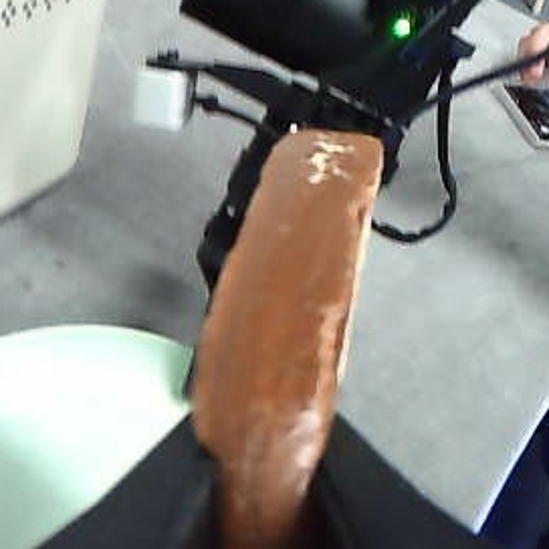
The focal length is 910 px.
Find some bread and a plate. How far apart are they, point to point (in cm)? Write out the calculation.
Bread: at (271, 352), depth ≈ 10.4 cm
Plate: at (1, 445), depth ≈ 40.4 cm
Offset across the image ≈ 14.1 cm
Depth offset = 40.4 - 10.4 = 30.0 cm
Straight-line distance = √(offset across the image² + depth offset²) = √(14.1² + 30.0²) = 33.1 cm
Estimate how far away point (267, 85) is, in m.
0.396
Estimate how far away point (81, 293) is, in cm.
49.3
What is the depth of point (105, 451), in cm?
41.6
